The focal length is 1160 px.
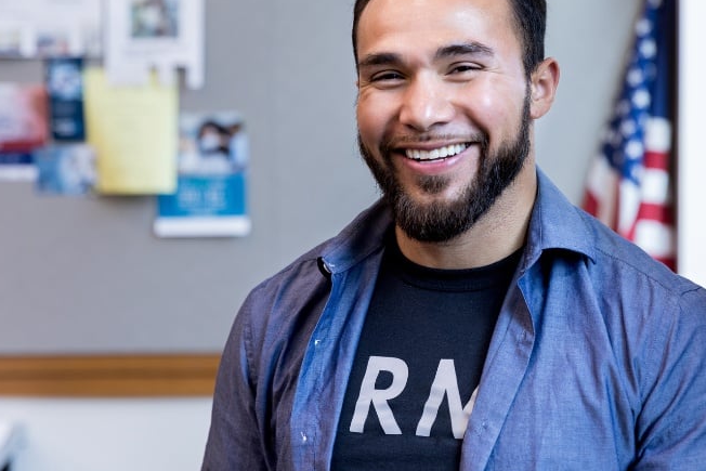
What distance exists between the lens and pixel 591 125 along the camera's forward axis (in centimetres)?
272

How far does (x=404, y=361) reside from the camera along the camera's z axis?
1.33 metres

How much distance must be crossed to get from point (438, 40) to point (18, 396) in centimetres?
185

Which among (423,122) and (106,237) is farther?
(106,237)

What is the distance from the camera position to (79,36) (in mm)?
2731

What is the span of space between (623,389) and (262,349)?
1.51ft

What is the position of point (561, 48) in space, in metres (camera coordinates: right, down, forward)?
(0.49, -0.44, 2.70)

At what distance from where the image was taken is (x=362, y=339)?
1380mm

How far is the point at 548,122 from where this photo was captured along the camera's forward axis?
2.72 m

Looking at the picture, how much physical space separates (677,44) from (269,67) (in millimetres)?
946

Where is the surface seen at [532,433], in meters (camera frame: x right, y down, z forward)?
(0.19, 0.21, 1.22)

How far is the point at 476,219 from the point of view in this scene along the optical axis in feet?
4.38

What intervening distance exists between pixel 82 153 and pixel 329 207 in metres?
0.59

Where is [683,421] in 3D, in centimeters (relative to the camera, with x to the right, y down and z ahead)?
(34, 19, 118)

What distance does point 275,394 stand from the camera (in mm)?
1412

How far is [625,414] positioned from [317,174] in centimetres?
160

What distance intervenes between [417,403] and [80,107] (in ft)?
5.54

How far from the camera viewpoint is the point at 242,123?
2.73 meters

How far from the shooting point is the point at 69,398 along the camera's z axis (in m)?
2.81

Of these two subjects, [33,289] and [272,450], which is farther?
[33,289]
